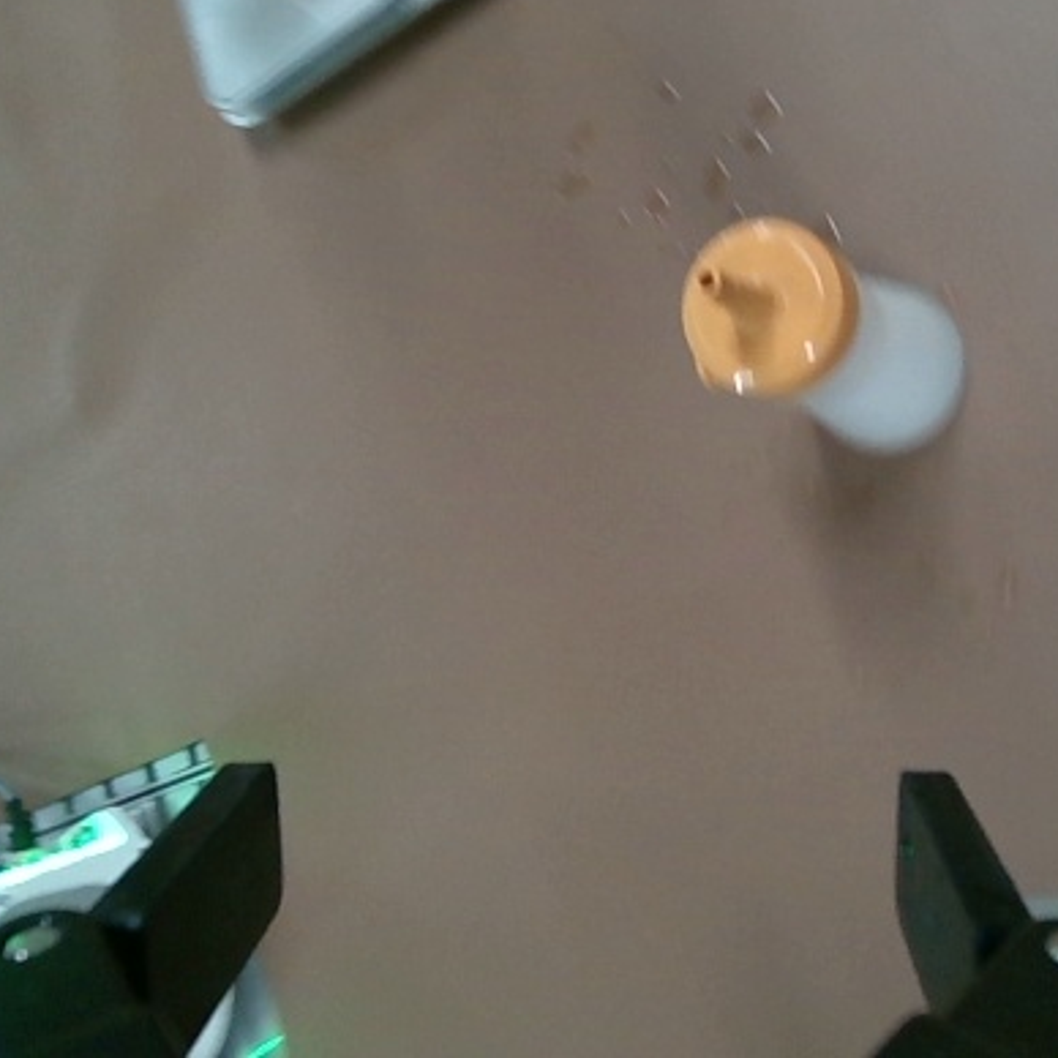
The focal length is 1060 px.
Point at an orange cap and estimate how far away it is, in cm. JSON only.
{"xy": [773, 295], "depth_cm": 31.7}
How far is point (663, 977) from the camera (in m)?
0.488
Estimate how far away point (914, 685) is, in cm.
45.2
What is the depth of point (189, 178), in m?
0.670
